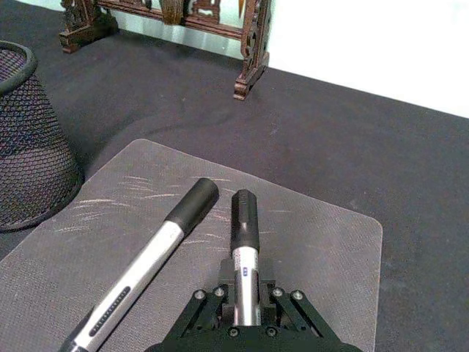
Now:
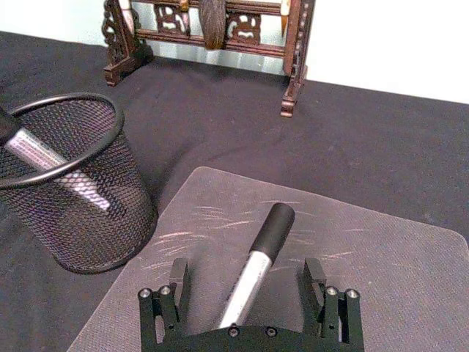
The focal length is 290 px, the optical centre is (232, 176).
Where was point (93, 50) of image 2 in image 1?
[57, 15]
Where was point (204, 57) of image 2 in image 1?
[170, 35]
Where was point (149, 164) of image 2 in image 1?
[88, 132]
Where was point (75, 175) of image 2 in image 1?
out of view
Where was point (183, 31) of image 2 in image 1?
[144, 2]
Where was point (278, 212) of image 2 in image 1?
[200, 186]
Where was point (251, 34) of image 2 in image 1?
[211, 13]
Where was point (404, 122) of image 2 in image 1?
[352, 115]
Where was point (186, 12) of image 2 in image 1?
out of view
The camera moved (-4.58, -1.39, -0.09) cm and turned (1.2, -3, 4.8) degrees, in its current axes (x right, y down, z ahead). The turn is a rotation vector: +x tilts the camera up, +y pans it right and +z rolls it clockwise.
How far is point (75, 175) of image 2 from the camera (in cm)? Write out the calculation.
Same point in image 1: out of view, so can't triangulate
Estimated depth ≈ 15.0 cm
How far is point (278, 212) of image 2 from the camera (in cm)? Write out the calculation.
Same point in image 1: (200, 186)
Lens distortion: small
With the camera's turn undone = (200, 186) rotated by (-1.2, 3, -4.8) degrees = (216, 194)
Parallax in x = 216 − 278 = -62 px
Pixels from centre = 216 − 232 = -16 px
Depth = (focal length × move right − pixels from centre × move ahead) ÷ parallax = (290 × (-4.58) − (-16) × (-0.09)) ÷ (-62) = (-1328.2 − 1.44) ÷ (-62) = -1329.64 ÷ (-62) = 21.4 cm
